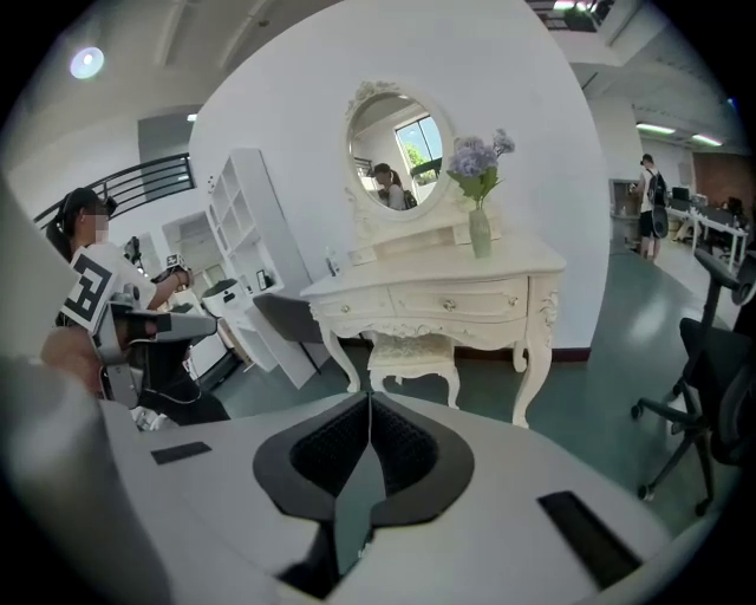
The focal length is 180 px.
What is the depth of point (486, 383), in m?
0.85
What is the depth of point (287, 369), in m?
1.25
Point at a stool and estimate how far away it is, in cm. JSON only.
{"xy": [412, 356], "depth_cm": 68.1}
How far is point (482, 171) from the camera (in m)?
0.28
